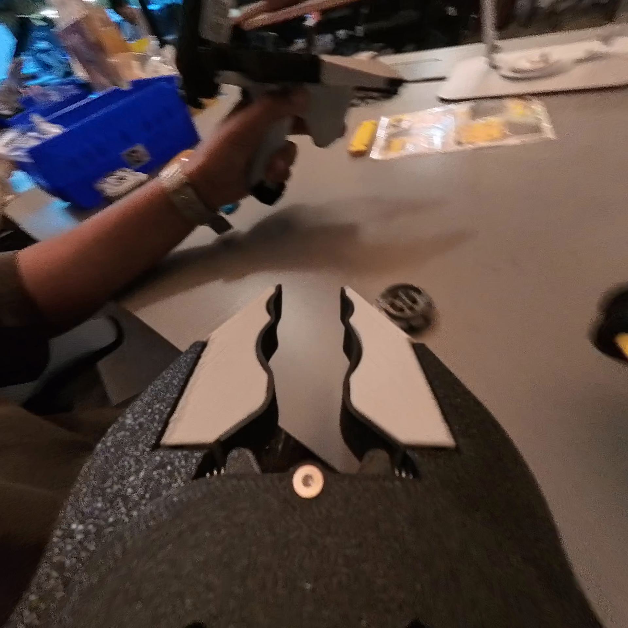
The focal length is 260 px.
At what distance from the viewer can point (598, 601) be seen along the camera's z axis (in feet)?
0.336

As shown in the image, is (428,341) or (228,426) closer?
(228,426)

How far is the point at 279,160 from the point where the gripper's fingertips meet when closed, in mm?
173

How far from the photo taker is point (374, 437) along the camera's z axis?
0.226 feet

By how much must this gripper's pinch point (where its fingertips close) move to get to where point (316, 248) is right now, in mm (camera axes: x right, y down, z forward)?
(2, -52, 113)

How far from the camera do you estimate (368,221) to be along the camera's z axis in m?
0.272

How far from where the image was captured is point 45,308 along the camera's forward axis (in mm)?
274

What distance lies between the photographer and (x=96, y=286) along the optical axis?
0.281 meters

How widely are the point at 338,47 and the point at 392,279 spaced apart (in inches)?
155.03

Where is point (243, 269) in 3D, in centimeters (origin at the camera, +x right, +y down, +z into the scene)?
(-7.3, -4.6, 27.3)

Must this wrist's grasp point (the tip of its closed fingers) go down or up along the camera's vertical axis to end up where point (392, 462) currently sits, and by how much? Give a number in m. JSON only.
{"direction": "down", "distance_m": 0.051}

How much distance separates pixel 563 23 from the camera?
2442 millimetres

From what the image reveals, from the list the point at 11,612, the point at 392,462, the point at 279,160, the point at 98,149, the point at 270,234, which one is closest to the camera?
the point at 392,462

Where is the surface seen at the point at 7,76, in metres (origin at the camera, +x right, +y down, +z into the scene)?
(-1.767, -1.372, 1.520)

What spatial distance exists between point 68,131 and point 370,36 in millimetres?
1971

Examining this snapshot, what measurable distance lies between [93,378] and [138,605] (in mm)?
1096

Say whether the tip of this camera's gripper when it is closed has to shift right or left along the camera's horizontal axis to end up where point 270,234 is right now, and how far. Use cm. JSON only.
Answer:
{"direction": "left", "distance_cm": 5.0}

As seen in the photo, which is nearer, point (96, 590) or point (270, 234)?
point (96, 590)

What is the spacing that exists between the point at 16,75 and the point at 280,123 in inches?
97.72

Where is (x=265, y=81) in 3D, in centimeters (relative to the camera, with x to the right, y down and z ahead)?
(-3.8, -18.1, 20.4)

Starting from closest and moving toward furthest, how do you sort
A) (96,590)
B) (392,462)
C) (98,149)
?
(96,590), (392,462), (98,149)

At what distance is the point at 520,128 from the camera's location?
30.7 centimetres

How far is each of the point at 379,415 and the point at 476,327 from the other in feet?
0.477

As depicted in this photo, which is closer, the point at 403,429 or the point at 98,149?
the point at 403,429

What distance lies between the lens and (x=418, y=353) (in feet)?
0.293

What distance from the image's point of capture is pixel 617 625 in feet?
0.323

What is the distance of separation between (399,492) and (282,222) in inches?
11.70
